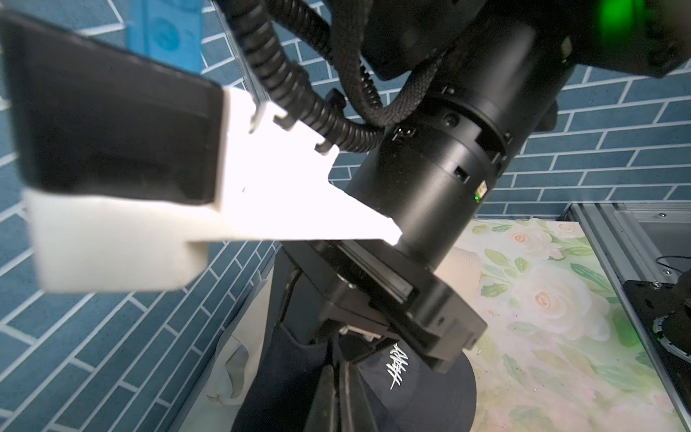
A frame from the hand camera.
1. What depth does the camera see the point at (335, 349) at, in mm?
Approx. 95 millimetres
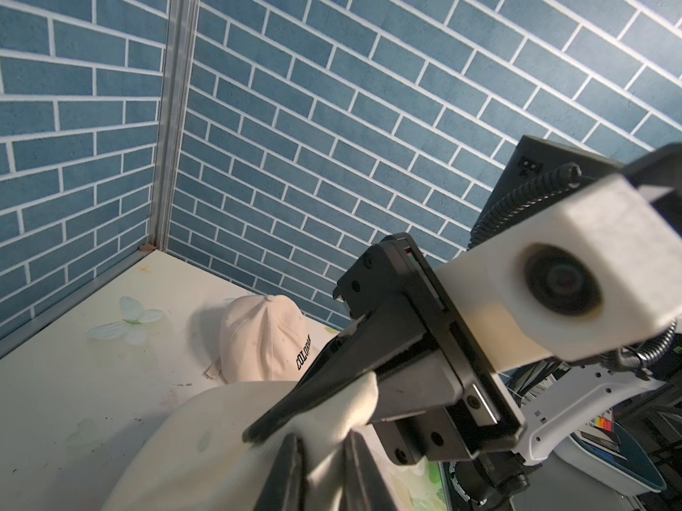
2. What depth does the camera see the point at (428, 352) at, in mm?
Approx. 115 millimetres
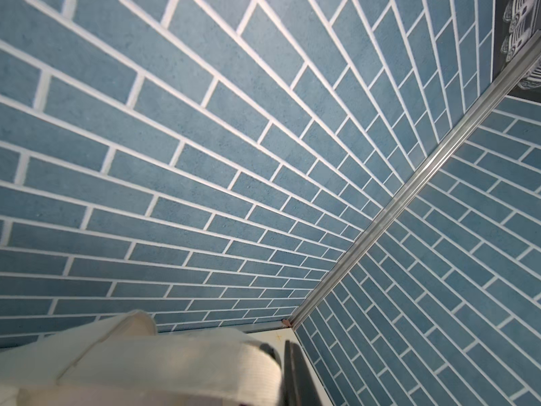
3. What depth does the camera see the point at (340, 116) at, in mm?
Approx. 395 millimetres
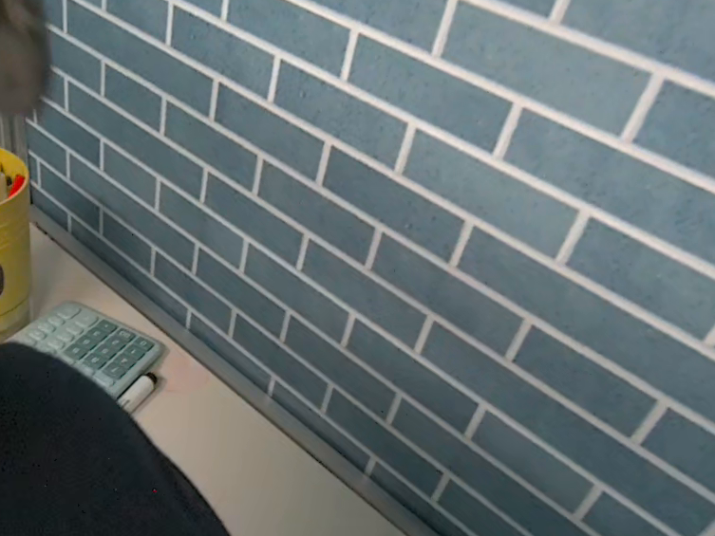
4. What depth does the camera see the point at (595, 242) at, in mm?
Approx. 431 millimetres
